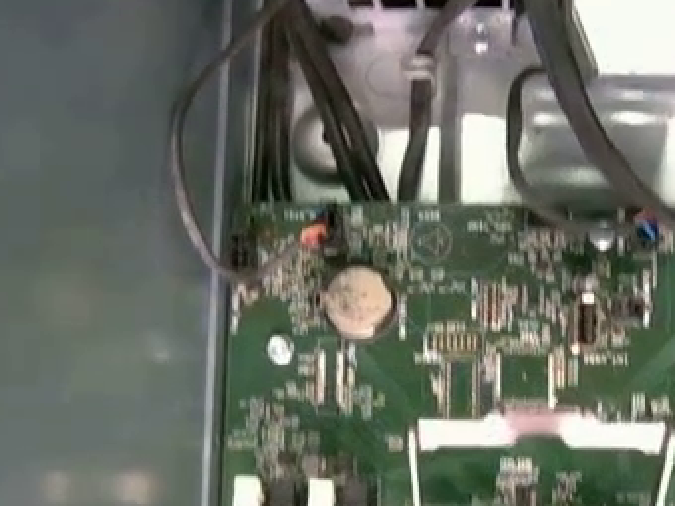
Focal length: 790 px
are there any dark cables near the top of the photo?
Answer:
yes, several dark cables run through the top part of the photo.
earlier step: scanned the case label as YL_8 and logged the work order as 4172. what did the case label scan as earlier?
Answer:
the case label scanned as YL_8.
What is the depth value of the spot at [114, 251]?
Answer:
18.0 centimeters
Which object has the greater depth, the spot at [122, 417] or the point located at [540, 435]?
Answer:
the point located at [540, 435]
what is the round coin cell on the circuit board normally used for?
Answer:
keeping the clock and settings powered
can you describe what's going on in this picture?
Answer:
it's a top-down look into an open metal case with a green circuit board covered in small parts. there's a round coin cell on the board, a pale bracket-like piece at the lower right, and dark cables along the top. a plain grey-blue surface fills the left side.
